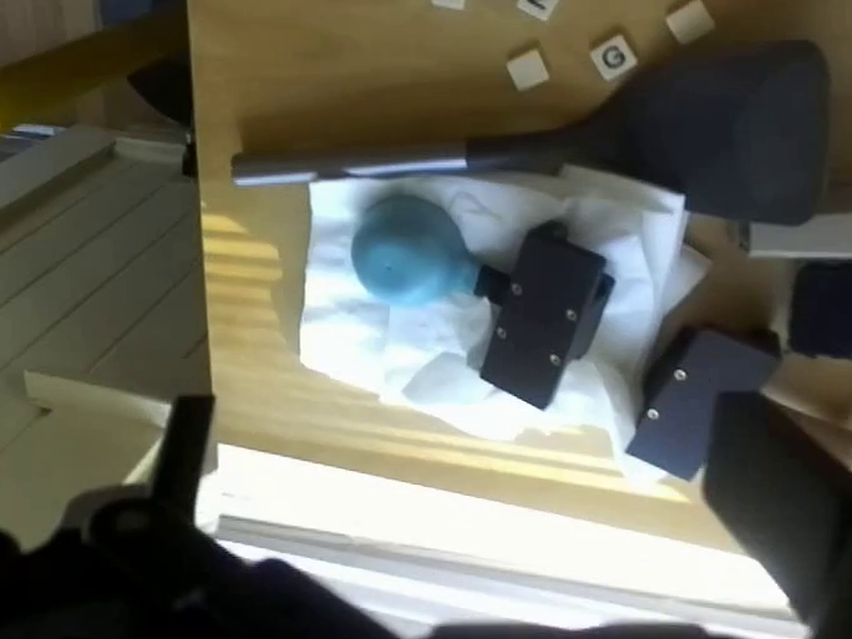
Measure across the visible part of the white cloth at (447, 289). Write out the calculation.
Physical size ≈ 22.0 cm
Endpoints: (308, 260), (655, 333)
Apparent size = √((655 − 308)² + (333 − 260)²) = 355 px
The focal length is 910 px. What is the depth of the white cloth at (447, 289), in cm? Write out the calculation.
Depth = focal length × physical size / apparent size = 910 × 22.0 / 355 = 56.4 cm
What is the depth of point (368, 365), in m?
0.625
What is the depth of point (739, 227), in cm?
50.8
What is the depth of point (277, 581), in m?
0.096
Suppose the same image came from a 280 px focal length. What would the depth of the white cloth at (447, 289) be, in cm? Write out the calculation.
Depth = focal length × physical size / apparent size = 280 × 22.0 / 355 = 17.4 cm
